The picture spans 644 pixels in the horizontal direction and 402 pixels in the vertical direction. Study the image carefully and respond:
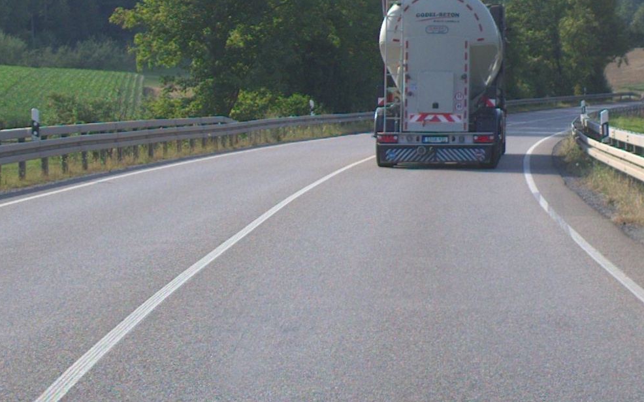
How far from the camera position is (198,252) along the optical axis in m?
21.5

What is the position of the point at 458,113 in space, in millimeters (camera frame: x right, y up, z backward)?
(2738, 1744, -44943)

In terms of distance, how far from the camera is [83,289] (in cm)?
1737

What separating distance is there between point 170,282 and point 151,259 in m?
2.58

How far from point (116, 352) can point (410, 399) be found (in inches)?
96.6

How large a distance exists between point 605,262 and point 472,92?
79.7 ft

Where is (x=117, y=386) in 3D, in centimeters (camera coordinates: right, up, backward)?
(-109, -98, -1194)

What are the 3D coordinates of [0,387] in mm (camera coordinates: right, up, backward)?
(-1700, -979, -11934)

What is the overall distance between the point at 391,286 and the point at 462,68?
90.1 feet

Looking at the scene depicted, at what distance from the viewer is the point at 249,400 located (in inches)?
452

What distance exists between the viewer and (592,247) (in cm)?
2281

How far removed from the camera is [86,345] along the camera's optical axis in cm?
1366

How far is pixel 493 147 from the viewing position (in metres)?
44.9

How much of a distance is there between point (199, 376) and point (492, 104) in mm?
34346

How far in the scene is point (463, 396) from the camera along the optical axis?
38.3 ft

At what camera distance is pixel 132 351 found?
13.3 m

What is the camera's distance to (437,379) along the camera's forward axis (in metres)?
12.4

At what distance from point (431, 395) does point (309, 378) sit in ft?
3.10
